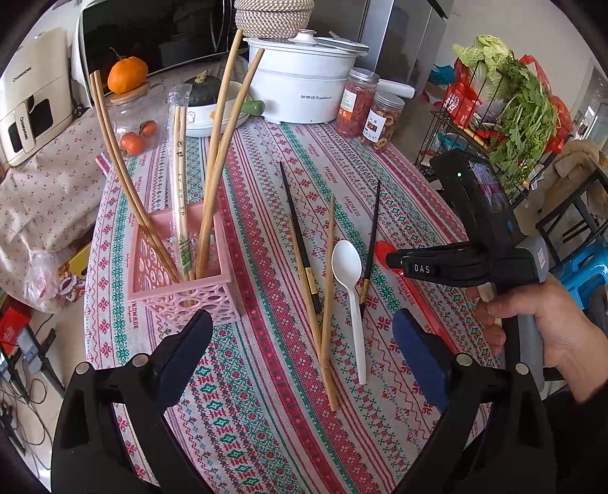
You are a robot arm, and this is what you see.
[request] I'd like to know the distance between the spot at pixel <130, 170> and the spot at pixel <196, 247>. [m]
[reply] 0.282
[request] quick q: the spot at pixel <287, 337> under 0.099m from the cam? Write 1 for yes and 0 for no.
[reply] 0
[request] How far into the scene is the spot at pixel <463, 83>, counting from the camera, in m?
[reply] 0.328
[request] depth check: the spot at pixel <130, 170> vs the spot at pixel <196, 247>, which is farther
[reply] spot at pixel <130, 170>
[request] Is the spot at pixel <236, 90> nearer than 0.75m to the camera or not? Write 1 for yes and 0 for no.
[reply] 1
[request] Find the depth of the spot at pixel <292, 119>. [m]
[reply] 0.421
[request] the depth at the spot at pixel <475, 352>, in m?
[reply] 0.217
